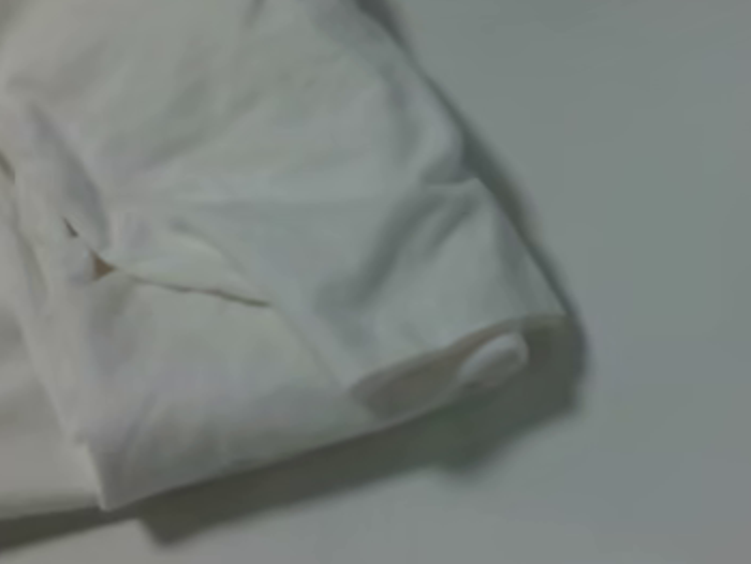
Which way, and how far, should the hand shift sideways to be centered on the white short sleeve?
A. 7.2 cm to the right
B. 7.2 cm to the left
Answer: B. 7.2 cm to the left
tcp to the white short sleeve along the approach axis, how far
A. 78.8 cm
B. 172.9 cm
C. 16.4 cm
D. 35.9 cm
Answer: D. 35.9 cm
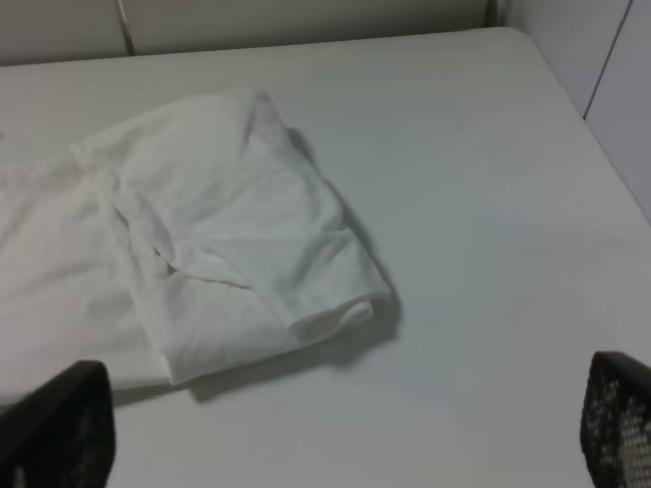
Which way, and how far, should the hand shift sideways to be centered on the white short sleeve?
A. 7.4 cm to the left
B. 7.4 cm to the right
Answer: A. 7.4 cm to the left
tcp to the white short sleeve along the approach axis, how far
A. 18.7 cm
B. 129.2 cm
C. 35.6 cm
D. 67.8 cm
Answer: C. 35.6 cm
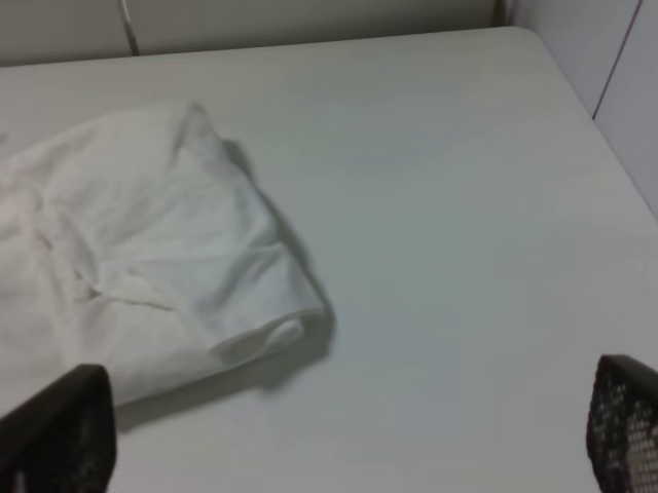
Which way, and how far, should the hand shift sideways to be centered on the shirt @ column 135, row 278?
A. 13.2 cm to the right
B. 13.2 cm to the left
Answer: B. 13.2 cm to the left
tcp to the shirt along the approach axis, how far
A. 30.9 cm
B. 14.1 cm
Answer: A. 30.9 cm
